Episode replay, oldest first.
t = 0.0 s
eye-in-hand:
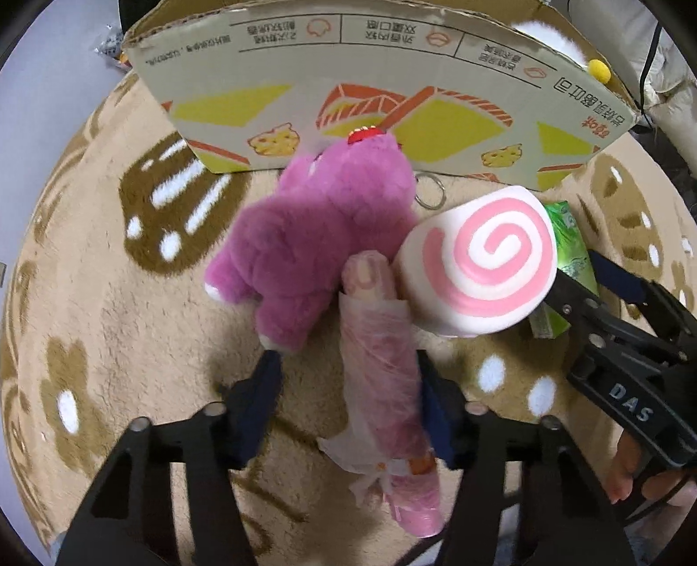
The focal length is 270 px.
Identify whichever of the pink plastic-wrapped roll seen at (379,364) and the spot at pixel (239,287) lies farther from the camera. the spot at pixel (239,287)
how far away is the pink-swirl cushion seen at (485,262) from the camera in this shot 0.093 meters
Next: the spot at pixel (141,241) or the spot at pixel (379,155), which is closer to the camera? the spot at pixel (379,155)
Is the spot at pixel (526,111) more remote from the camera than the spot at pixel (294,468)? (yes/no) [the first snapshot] no
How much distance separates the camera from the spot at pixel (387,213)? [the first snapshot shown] 0.113 meters
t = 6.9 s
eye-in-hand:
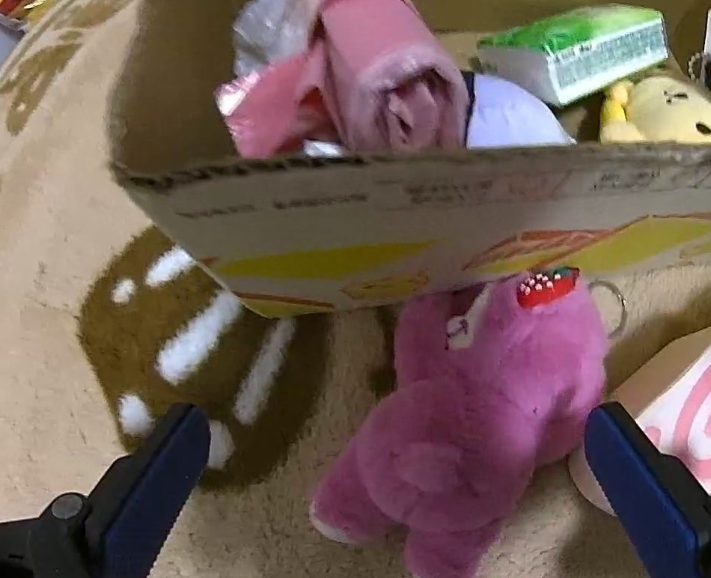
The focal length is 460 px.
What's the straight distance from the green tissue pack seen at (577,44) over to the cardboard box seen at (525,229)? 0.098 meters
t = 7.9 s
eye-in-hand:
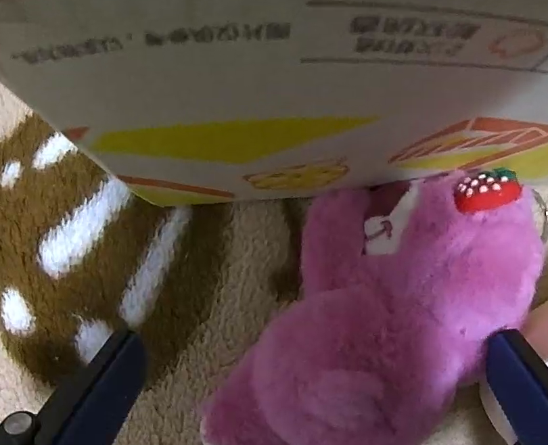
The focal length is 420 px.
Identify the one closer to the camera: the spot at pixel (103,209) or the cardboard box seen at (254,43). the cardboard box seen at (254,43)
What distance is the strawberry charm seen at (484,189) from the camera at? 0.087 meters
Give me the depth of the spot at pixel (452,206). 0.093 meters
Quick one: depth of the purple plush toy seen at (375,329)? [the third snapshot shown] 0.092 meters
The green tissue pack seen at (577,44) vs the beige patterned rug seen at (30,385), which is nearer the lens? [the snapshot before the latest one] the green tissue pack
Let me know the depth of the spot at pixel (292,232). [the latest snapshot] 0.138 meters
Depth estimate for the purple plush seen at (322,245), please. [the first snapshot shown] 0.107 meters
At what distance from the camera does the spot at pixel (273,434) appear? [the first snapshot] 0.123 meters
